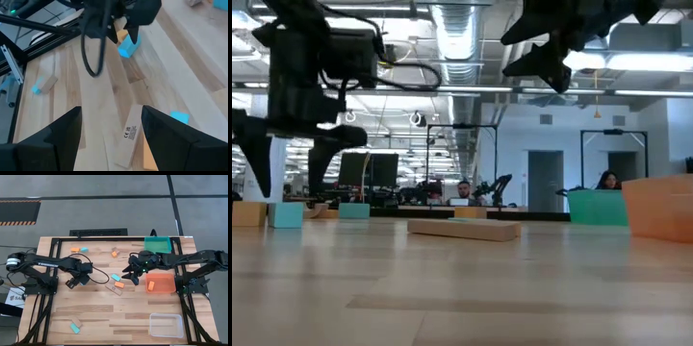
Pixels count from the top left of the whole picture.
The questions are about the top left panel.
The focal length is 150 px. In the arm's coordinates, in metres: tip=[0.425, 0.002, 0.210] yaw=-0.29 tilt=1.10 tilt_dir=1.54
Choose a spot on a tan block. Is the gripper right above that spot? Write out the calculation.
Tan block: at (127, 137)
Going straight down, the gripper lands at: (159, 169)
Gap right in the image: about -0.044 m
Gap up in the image: about 0.055 m
Image right, in the arm's axes = (cos(yaw), sin(yaw)) = (cos(-0.29), sin(-0.29)) = (0.958, -0.286)
Image up, in the arm's axes = (-sin(yaw), cos(yaw)) = (0.286, 0.958)
Move = gap right * image right + gap up * image up = -0.044 * (0.958, -0.286) + 0.055 * (0.286, 0.958) = (-0.026, 0.065) m
Goal = tip + move = (0.425, 0.002) + (-0.026, 0.065) = (0.399, 0.067) m
Distance to move = sqrt((-0.026)^2 + 0.065^2) = 0.070 m
Lined up (within 0.02 m)? 0.070 >= 0.02, so no
